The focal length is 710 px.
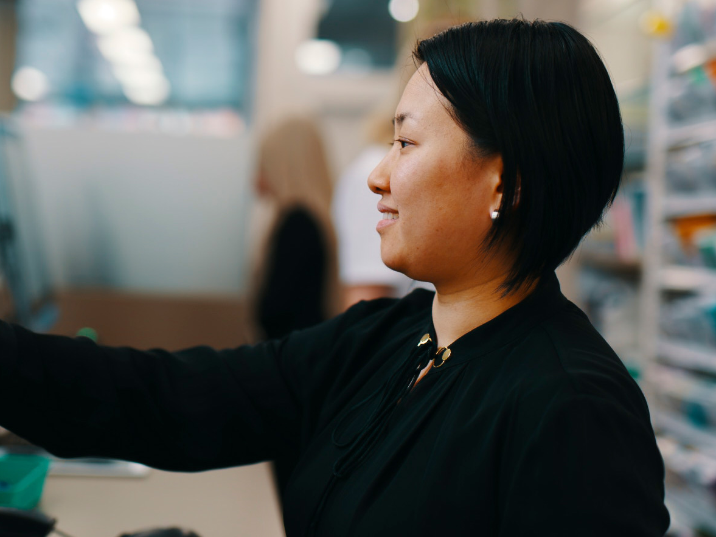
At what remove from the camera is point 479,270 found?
0.82 metres

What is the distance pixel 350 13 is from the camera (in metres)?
4.28

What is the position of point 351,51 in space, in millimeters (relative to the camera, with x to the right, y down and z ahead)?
(-41, -1294, 4223)

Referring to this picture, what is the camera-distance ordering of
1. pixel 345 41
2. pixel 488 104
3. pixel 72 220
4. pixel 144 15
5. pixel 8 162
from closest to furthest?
1. pixel 488 104
2. pixel 8 162
3. pixel 72 220
4. pixel 345 41
5. pixel 144 15

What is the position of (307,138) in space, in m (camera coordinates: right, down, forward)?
(-0.18, -0.45, 2.46)

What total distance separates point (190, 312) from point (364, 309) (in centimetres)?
156

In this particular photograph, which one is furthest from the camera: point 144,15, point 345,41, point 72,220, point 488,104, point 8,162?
point 144,15

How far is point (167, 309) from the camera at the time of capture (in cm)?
245

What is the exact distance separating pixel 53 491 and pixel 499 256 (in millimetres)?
844

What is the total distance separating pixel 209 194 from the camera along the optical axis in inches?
95.1

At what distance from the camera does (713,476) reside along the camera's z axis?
7.70ft

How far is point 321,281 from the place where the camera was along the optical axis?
239 cm

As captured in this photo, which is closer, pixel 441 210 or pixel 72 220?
pixel 441 210

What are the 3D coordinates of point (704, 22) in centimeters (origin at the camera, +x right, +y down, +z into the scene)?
(117, -83, 242)

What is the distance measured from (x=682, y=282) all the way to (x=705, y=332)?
22cm

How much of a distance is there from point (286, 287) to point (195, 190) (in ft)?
1.51

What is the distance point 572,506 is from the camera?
0.59m

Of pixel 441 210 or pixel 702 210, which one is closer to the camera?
pixel 441 210

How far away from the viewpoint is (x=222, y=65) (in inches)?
256

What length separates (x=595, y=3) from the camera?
10.3 feet

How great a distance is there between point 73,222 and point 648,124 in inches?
87.0

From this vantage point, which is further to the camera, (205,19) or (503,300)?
(205,19)

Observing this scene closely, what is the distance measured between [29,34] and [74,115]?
805 millimetres
